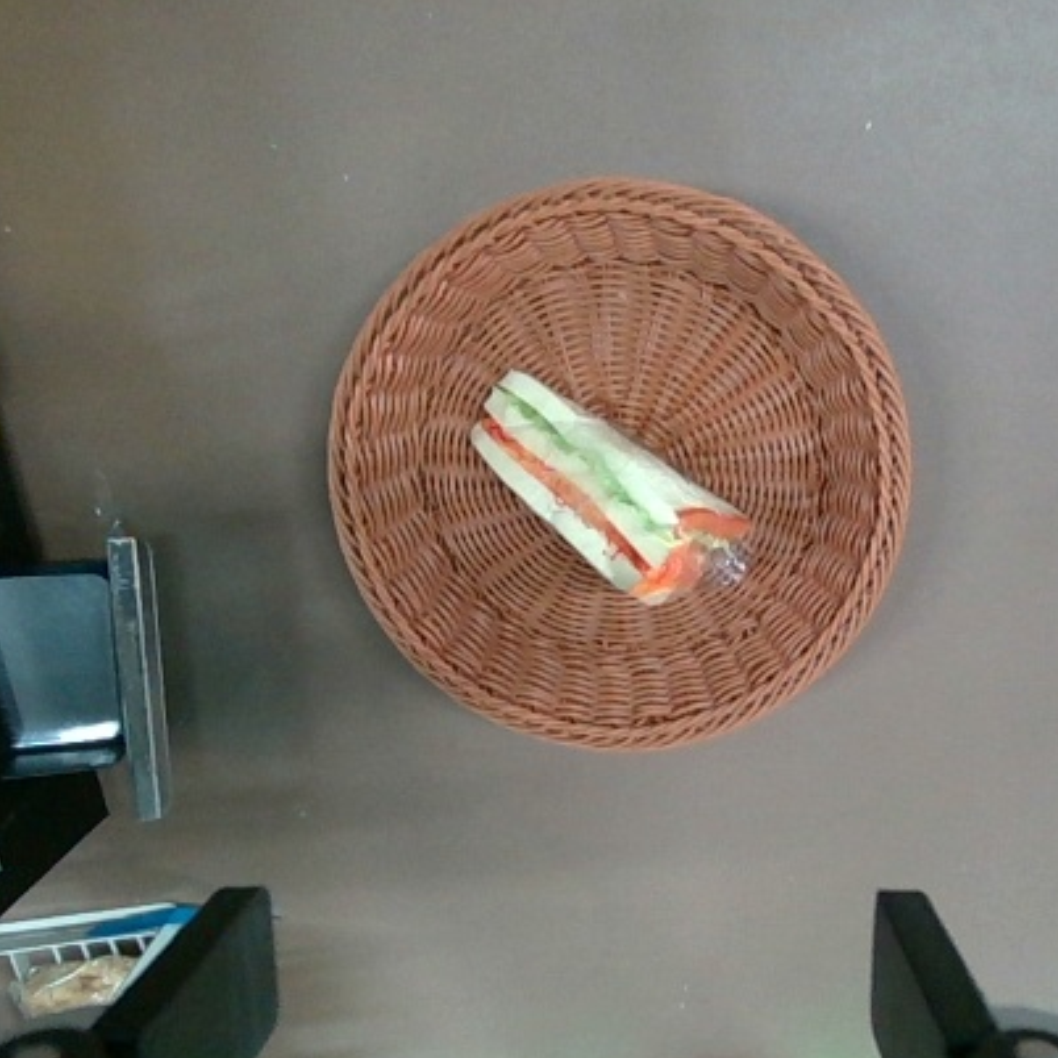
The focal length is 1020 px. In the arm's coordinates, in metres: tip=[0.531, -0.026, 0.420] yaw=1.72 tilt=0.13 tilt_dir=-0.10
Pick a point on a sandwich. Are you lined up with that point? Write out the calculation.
Sandwich: at (606, 493)
Where the gripper would land: (646, 499)
Offset right in the image ≈ -0.019 m
Offset up in the image ≈ 0.000 m
Image right, in the arm's axes = (cos(yaw), sin(yaw)) = (cos(1.72), sin(1.72)) = (-0.149, 0.989)
Image up, in the arm's axes = (-sin(yaw), cos(yaw)) = (-0.989, -0.149)
Move = offset right × image right + offset up × image up = -0.019 × (-0.149, 0.989) + 0.000 × (-0.989, -0.149) = (0.003, -0.019) m
New position = tip + move = (0.531, -0.026) + (0.003, -0.019) = (0.534, -0.045) m
Distance to move = √(0.003² + (-0.019)²) = 0.019 m
Lined up (within 0.02 m)? 0.019 < 0.02, so yes
